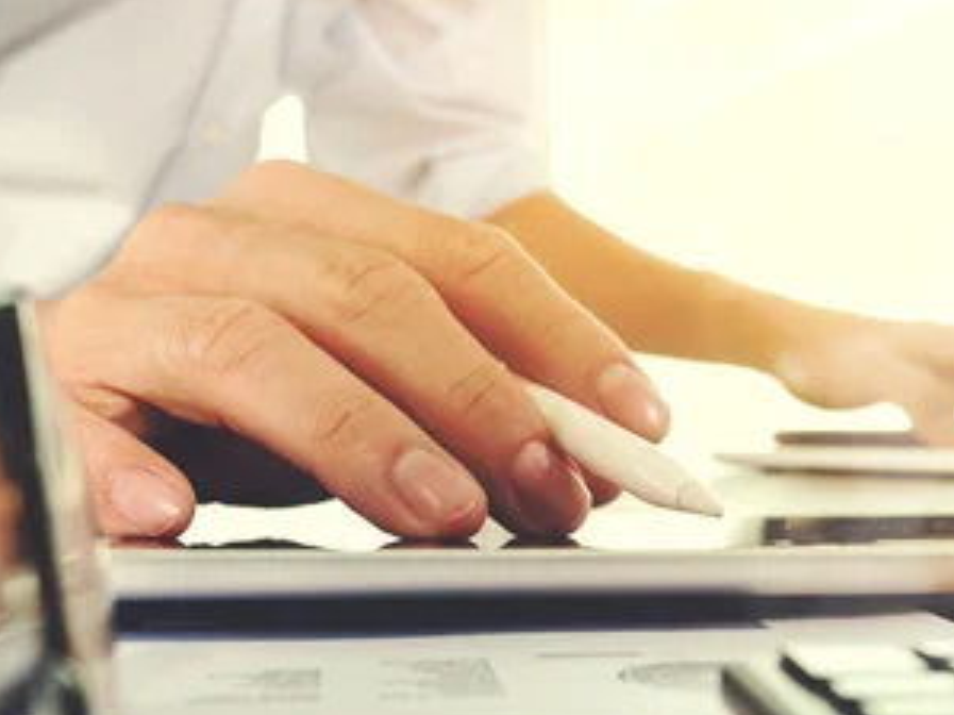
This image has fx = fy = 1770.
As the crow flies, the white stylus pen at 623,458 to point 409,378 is 6.5 centimetres.
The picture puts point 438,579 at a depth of 30.1 centimetres.
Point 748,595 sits 30.3 centimetres from the camera.
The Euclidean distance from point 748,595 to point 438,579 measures 5.3 centimetres.
